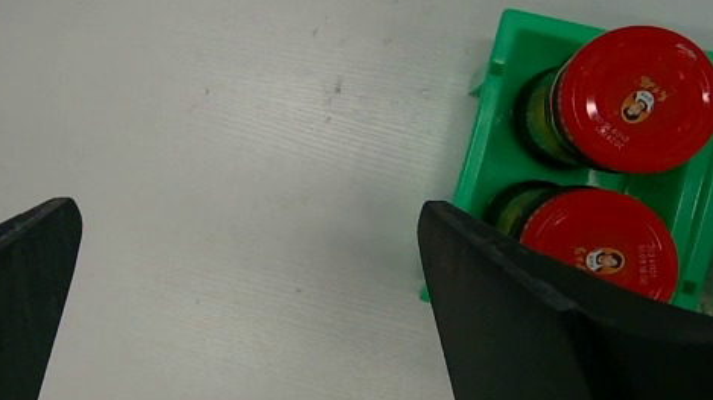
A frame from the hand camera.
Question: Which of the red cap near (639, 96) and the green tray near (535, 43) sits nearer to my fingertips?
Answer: red cap

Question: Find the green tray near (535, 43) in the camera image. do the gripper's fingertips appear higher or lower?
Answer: lower

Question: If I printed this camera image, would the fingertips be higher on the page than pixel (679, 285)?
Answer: yes

